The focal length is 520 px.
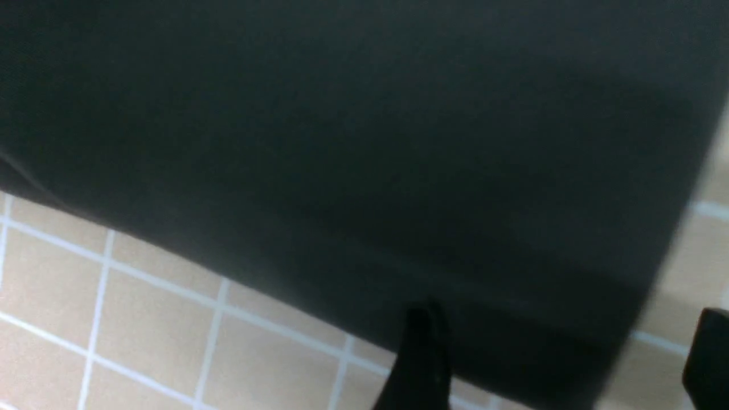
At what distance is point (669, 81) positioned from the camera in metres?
0.128

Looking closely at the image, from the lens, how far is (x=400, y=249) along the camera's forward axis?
140 mm

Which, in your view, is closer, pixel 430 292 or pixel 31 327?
pixel 430 292

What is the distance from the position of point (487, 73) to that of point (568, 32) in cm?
2.2

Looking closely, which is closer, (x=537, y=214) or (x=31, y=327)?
(x=537, y=214)

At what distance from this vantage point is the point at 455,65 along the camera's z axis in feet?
0.454

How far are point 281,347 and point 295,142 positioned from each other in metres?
0.070

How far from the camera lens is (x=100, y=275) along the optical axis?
0.187 m

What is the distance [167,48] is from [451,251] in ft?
0.334

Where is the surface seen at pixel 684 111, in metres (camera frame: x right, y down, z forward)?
(0.076, -0.025, 0.127)

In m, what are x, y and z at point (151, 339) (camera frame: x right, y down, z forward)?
(-0.079, 0.045, 0.185)

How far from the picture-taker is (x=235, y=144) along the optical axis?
0.150m

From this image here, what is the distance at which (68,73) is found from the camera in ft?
0.521

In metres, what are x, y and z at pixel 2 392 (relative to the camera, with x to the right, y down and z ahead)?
(-0.150, 0.071, 0.207)

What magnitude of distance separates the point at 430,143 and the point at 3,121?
0.134m

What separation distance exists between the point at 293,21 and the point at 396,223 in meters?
0.064

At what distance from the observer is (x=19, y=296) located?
199 mm

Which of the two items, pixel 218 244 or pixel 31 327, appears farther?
pixel 31 327

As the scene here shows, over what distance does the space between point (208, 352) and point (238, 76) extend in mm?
94

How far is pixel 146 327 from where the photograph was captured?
0.184 m

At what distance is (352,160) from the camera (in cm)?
14.4
